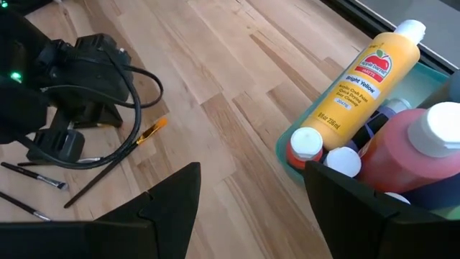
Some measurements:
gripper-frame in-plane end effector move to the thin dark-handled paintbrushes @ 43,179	11.6 inches to the left / 5.3 inches down
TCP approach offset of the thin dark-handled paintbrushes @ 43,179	7.8 inches
